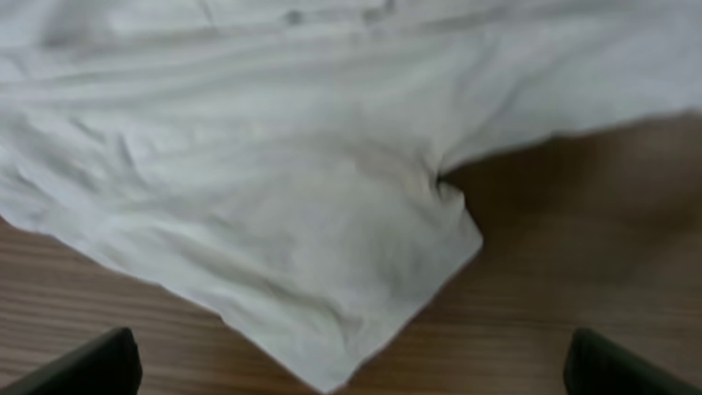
Q1. In three-dimensional space, how far apart are point (97, 45) and point (38, 198)? A rough figure will do. Say it as you would aloud.
A1. Nine centimetres

Q2. Say the depth of point (140, 245). A rough figure will do. Say it as you would aloud.
A2. Twenty-seven centimetres

Q3. Q: distance between point (140, 245) and point (602, 225)? A rough figure will do. Say it as you would aloud.
A3. Thirty centimetres

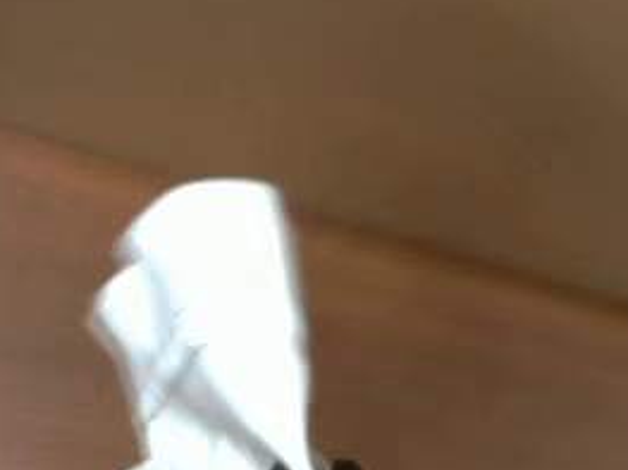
Q4. In three-dimensional space, how far apart are point (526, 461) and point (216, 22)? A rough figure will do. Say it as you would aloud.
A4. Twenty-four centimetres

Q5. Say the depth of point (37, 370). A rough figure will do. Say it as you would aloud.
A5. Thirty-one centimetres

Q6. Q: distance between point (242, 106) and point (32, 232)? A rough figure will do. Say it as you would aloud.
A6. Eleven centimetres

